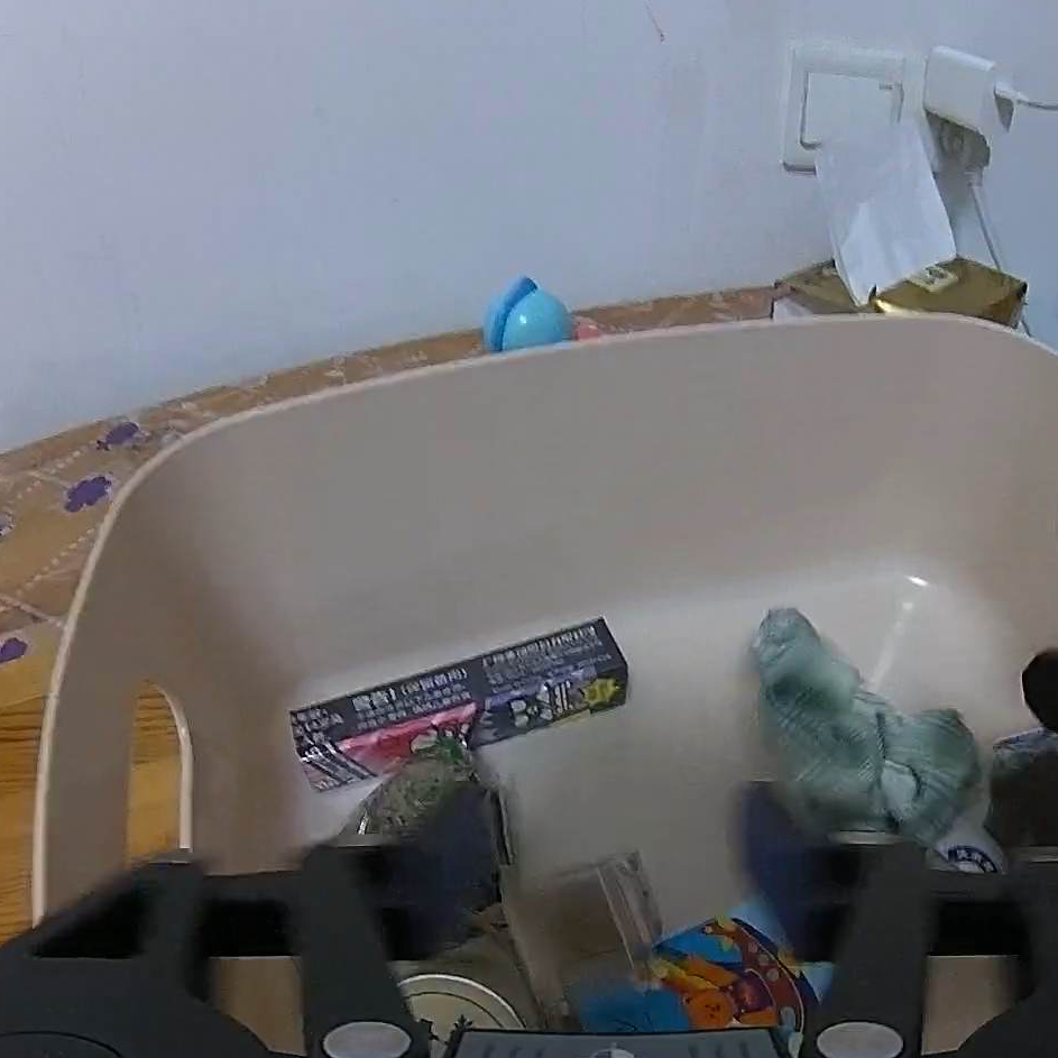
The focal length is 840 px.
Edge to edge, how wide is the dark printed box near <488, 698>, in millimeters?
I'd say 27 millimeters.
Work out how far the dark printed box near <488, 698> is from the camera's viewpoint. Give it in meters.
I'd say 0.264 meters.
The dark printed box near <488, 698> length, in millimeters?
Estimated 110 millimeters.
